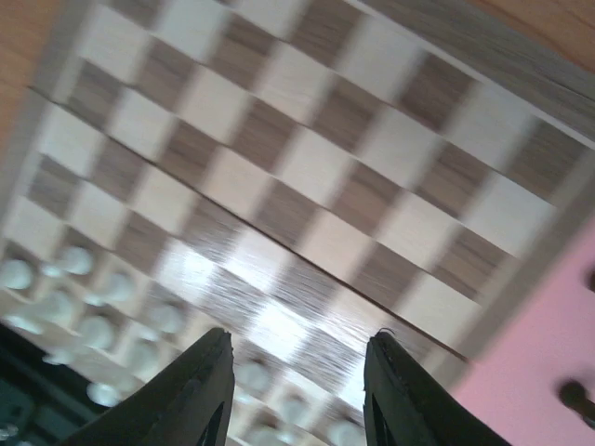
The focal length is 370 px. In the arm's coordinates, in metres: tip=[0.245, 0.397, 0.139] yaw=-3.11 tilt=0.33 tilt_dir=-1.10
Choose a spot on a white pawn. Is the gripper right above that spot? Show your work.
White pawn: pixel (15, 271)
Going straight down, the gripper lands at: (329, 258)
Offset right in the picture ≈ -0.186 m
Offset up in the picture ≈ -0.015 m
Picture right, in the arm's axes = (cos(yaw), sin(yaw)) = (cos(-3.11), sin(-3.11)) = (-1.000, -0.032)
Picture up, in the arm's axes = (-sin(yaw), cos(yaw)) = (0.032, -1.000)
Move = offset right · picture right + offset up · picture up = -0.186 · (-1.000, -0.032) + (-0.015) · (0.032, -1.000) = (0.186, 0.021) m
Target = tip + move = (0.245, 0.397) + (0.186, 0.021) = (0.431, 0.418) m
Length of the move = √(0.186² + 0.021²) = 0.187 m
Lined up (within 0.02 m)? 0.187 ≥ 0.02, so no
